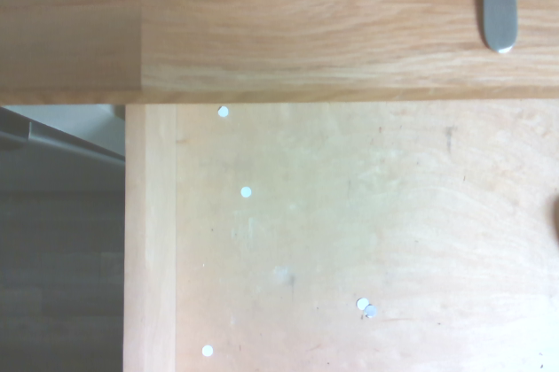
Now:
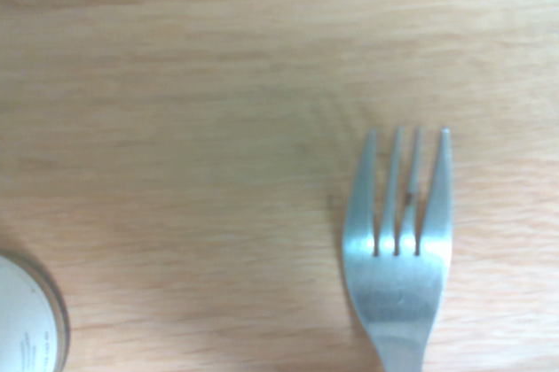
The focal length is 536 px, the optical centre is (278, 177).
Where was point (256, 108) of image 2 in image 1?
out of view
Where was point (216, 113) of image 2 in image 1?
out of view
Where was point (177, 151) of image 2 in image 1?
out of view
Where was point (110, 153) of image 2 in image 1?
out of view
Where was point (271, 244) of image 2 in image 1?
out of view
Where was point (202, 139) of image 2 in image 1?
out of view
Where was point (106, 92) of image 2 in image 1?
out of view
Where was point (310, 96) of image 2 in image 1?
out of view
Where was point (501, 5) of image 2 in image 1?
out of view
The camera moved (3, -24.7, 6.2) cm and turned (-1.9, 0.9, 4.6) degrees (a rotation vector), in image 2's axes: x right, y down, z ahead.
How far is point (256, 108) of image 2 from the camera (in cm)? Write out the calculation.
Match in image 1: out of view, so can't triangulate
Depth by eye ~ 16.0 cm
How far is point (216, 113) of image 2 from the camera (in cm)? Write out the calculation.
Match in image 1: out of view, so can't triangulate
Depth by eye ~ 16.0 cm
